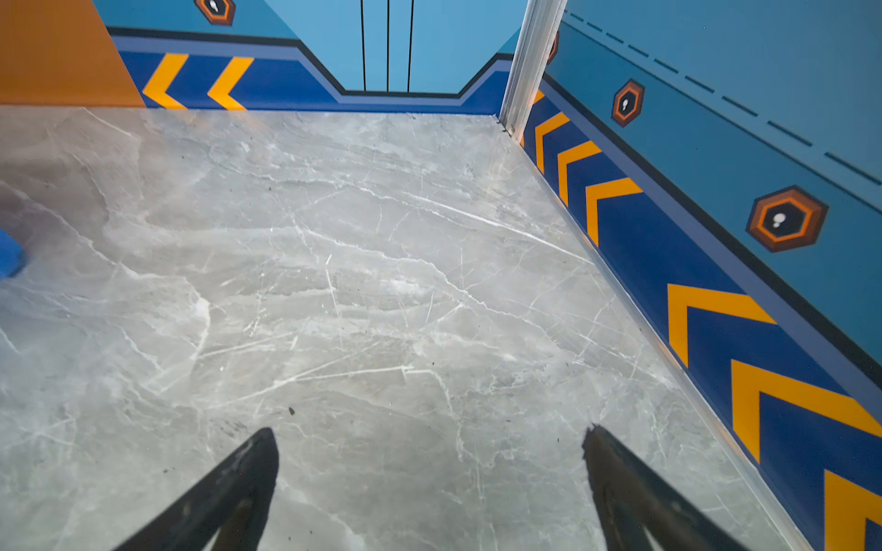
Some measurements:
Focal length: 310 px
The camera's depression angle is 49 degrees.
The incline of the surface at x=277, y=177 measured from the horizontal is 0 degrees.
